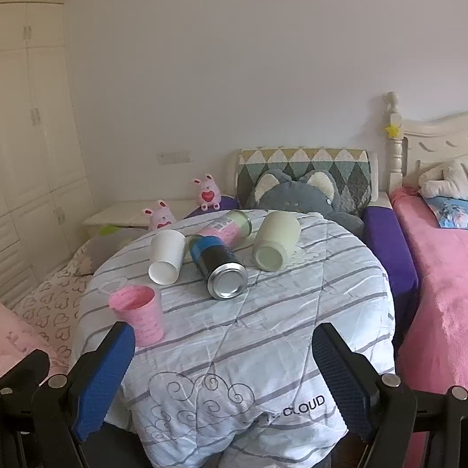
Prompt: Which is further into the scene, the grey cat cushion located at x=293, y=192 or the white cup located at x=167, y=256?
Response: The grey cat cushion.

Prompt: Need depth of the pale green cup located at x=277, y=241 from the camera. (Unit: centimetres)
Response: 44.1 cm.

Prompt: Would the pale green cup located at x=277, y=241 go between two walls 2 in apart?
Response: Nope.

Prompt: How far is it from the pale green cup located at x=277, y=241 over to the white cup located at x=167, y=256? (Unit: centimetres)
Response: 18.6 cm.

